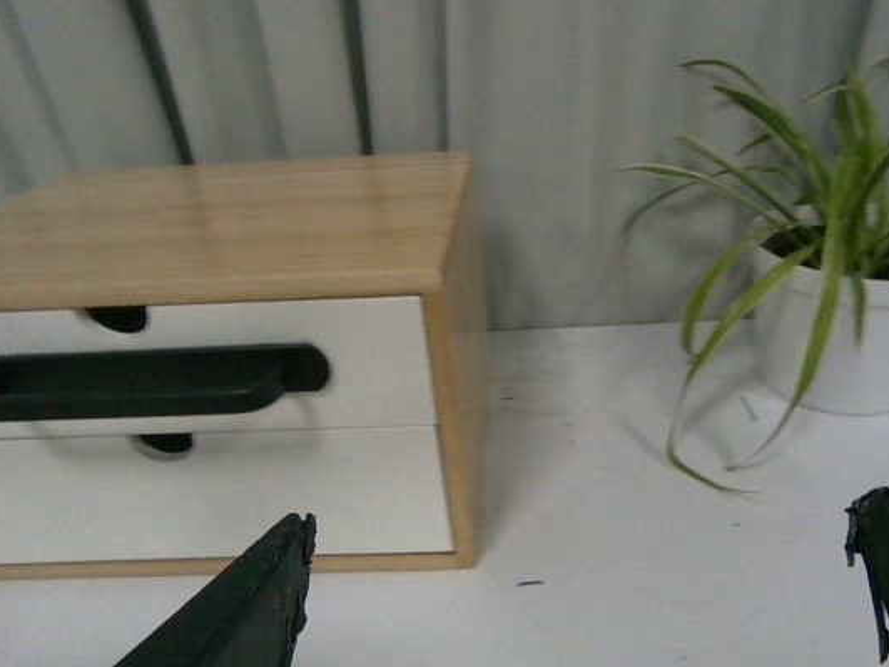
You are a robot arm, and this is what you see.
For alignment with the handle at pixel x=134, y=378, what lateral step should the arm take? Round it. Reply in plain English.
In the left-right direction, the handle at pixel x=134, y=378 is displaced from the claw by 0.20 meters left.
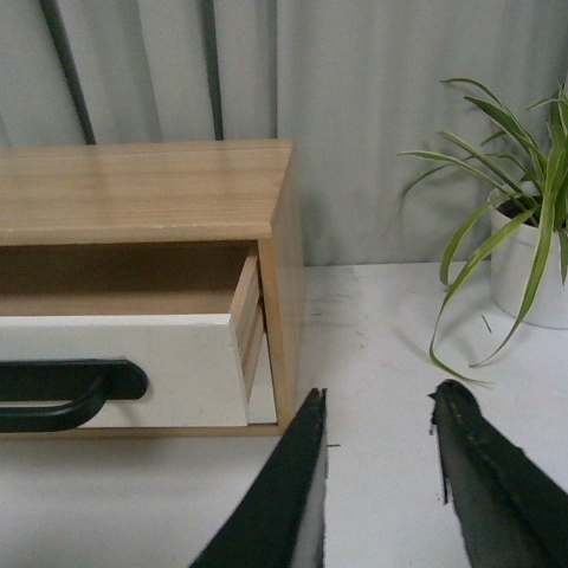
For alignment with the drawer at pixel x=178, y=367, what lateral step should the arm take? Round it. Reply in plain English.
In the left-right direction, the drawer at pixel x=178, y=367 is displaced from the claw by 0.09 meters left.
